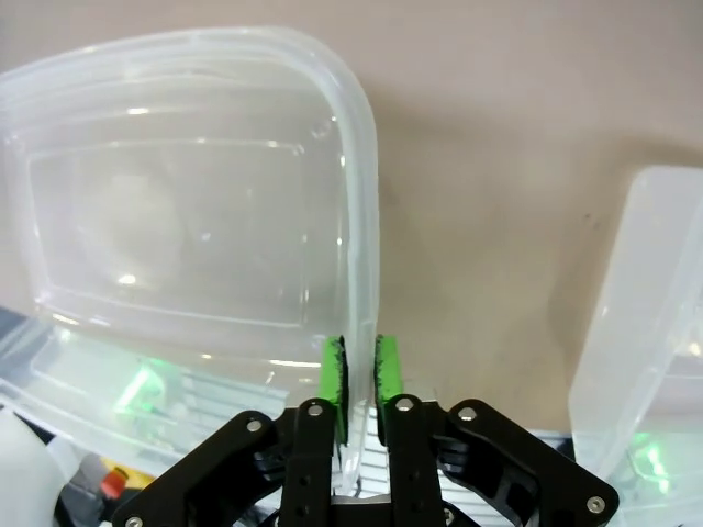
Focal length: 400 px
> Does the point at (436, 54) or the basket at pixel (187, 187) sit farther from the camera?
The basket at pixel (187, 187) is the more distant one.
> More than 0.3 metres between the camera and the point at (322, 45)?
No.
